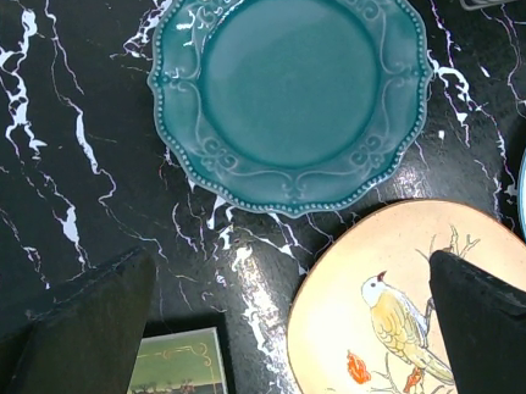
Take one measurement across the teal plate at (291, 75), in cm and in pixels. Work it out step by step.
Real size ≈ 20.1 cm
Edges: (171, 7), (408, 145)
Size in the image = √((408 − 171)² + (145 − 7)²) = 274 px
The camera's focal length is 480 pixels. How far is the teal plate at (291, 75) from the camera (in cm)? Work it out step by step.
Depth = focal length × real size ÷ size in the image = 480 × 20.1 ÷ 274 = 35.2 cm
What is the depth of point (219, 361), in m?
0.341
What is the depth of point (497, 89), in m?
0.370
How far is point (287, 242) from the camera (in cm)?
37.3
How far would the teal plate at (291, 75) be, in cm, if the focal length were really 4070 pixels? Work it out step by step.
Depth = focal length × real size ÷ size in the image = 4070 × 20.1 ÷ 274 = 298.6 cm
